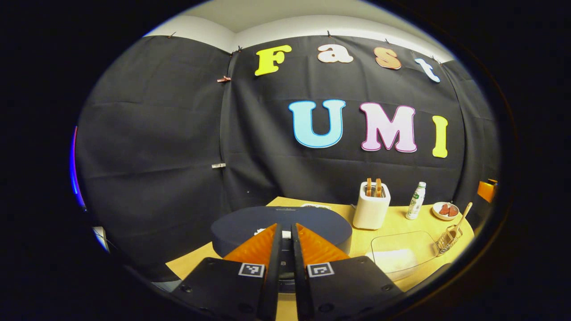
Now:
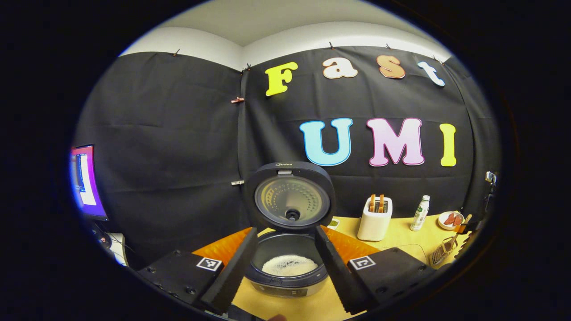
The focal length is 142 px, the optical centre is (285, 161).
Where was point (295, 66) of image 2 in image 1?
[289, 48]
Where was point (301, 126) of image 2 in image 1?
[291, 106]
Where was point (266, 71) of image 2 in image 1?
[257, 53]
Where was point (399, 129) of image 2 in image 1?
[392, 115]
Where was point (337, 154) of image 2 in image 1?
[328, 136]
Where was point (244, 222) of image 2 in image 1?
[226, 209]
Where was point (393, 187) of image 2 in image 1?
[385, 173]
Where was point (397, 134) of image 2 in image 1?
[390, 120]
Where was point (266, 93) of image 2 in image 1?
[256, 73]
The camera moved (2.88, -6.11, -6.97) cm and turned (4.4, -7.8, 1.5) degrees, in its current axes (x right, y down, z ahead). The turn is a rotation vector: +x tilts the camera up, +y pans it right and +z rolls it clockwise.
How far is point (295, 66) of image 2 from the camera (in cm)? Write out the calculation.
Match in image 1: (289, 48)
Lens distortion: too large to triangulate
Depth by eye ≈ 84.5 cm
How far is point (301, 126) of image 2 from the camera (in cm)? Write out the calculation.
Match in image 1: (291, 106)
Lens distortion: too large to triangulate
Depth by eye ≈ 87.6 cm
